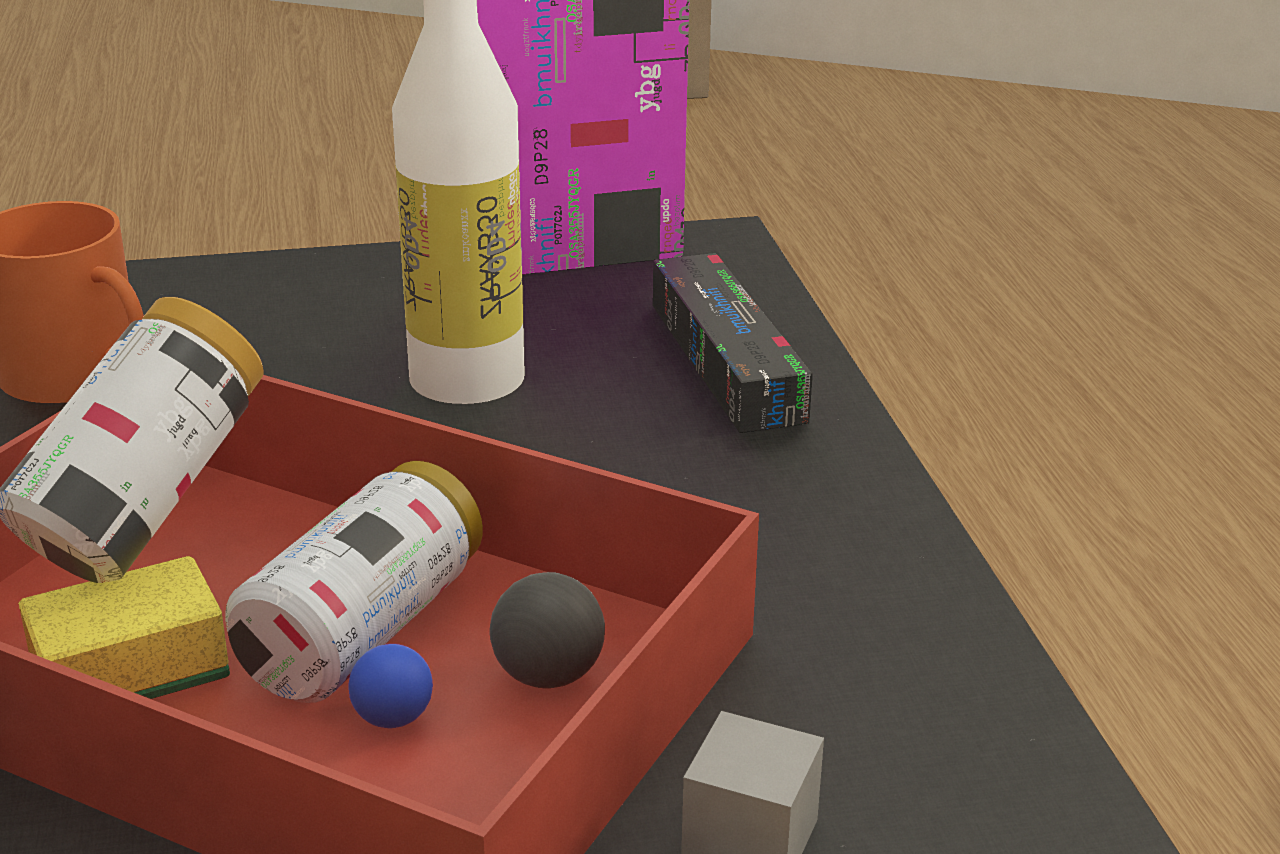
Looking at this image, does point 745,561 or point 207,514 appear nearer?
point 745,561

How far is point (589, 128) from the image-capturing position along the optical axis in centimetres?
124.1

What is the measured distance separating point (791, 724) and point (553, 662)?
12.0 cm

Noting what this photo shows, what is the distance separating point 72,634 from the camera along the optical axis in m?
0.822

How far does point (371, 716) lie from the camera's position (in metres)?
0.810

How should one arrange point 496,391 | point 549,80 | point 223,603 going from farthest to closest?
point 549,80 → point 496,391 → point 223,603

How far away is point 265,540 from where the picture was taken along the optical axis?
3.171 feet

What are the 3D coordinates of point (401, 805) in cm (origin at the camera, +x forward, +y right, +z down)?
(67.7, -9.3, 14.8)

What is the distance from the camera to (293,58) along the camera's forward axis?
429.3 centimetres

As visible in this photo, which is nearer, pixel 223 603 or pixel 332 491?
pixel 223 603

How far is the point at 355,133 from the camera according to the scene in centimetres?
383.7

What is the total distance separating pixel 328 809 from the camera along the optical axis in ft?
2.296

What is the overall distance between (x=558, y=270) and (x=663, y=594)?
437 mm

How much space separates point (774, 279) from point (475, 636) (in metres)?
0.482

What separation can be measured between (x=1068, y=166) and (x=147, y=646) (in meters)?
3.170

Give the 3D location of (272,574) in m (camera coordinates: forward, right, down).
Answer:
(0.816, -0.174, 0.070)

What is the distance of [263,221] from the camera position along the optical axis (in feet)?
11.168
